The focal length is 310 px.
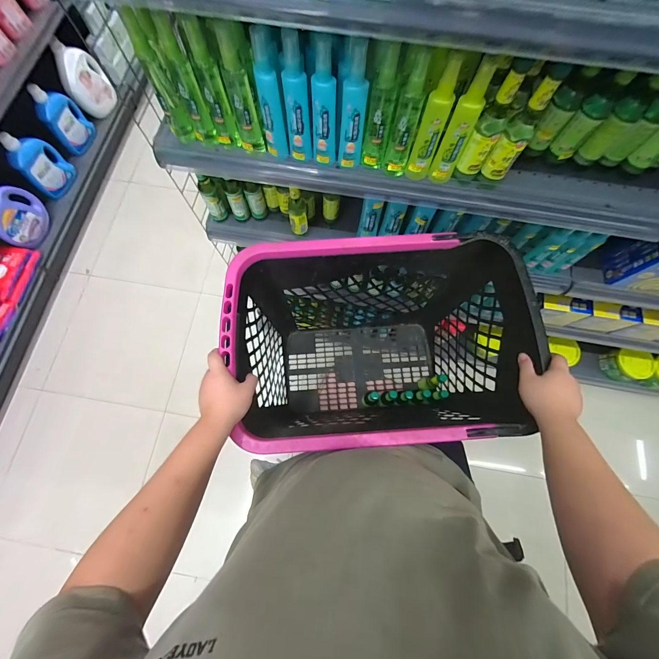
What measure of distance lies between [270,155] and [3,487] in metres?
1.701

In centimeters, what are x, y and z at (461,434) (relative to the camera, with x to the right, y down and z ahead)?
(21.3, 17.0, 49.4)

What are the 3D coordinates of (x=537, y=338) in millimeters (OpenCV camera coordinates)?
(364, 15, 535)

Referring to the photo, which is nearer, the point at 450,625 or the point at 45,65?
the point at 450,625

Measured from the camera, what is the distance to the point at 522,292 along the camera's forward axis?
1.838ft

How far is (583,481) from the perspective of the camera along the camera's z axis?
1.236 ft

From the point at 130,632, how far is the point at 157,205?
6.486 ft

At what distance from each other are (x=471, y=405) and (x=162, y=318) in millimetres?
1751

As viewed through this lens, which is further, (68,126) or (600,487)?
(68,126)

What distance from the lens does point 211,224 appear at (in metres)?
0.756

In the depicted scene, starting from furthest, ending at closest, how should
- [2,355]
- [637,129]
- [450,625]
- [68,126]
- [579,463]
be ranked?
[68,126], [2,355], [637,129], [579,463], [450,625]

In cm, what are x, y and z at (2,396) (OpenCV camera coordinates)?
(-138.9, 28.4, 130.0)

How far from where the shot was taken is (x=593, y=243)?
60.4 centimetres

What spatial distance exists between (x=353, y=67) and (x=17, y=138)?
5.701ft

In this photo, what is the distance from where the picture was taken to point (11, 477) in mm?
1252

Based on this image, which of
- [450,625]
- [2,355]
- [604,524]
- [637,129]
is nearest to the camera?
[450,625]

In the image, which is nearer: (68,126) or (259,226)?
(259,226)

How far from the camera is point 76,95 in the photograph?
151.6 cm

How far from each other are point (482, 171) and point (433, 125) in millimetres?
118

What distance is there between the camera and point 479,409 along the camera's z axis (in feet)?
2.321

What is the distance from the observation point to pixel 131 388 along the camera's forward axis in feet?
5.649

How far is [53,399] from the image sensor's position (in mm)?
1366

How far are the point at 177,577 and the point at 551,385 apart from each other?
58.0 cm
